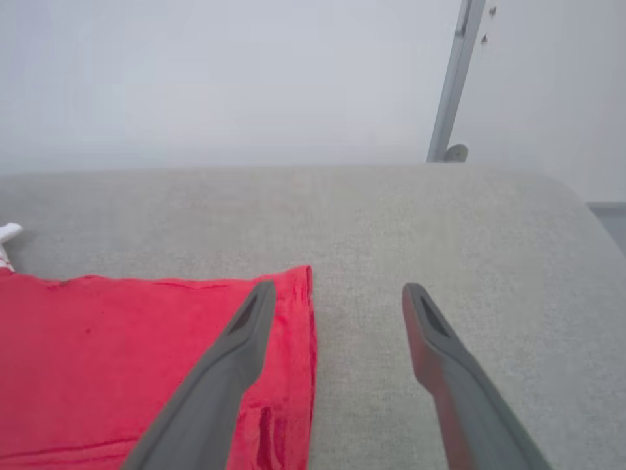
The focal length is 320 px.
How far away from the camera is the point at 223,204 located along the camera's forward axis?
1.159ft

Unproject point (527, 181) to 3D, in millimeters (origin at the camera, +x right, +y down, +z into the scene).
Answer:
(264, -66, 380)

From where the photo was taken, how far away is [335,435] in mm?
200

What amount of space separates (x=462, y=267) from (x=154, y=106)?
1.605 feet

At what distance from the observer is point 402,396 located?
8.32 inches

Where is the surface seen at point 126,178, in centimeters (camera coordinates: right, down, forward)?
(-22.8, -6.9, 40.8)

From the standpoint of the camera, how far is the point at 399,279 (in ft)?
0.890

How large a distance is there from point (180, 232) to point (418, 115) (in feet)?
1.341

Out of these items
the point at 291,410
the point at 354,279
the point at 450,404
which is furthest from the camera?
the point at 354,279

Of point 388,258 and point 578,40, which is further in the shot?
point 578,40

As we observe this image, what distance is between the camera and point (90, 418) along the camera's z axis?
8.42 inches

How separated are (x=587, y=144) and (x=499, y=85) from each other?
0.263 meters

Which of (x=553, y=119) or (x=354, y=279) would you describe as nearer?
(x=354, y=279)

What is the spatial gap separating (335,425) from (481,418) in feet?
0.555

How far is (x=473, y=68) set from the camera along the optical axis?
1.692ft

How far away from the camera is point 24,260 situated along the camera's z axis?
0.312m

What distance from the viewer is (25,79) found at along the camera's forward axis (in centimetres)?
47.4

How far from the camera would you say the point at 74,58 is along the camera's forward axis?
45.6cm

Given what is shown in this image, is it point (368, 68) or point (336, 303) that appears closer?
point (336, 303)

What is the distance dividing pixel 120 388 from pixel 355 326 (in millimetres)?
168

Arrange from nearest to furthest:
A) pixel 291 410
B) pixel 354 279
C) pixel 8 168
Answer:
pixel 291 410 < pixel 354 279 < pixel 8 168

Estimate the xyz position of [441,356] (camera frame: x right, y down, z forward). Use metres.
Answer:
(0.030, 0.028, 0.073)

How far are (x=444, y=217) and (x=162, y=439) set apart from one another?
0.315m
